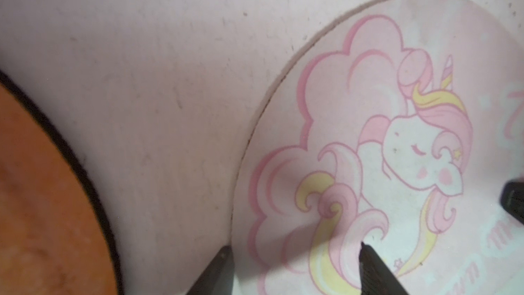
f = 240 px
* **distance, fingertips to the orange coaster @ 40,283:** 8.2 cm
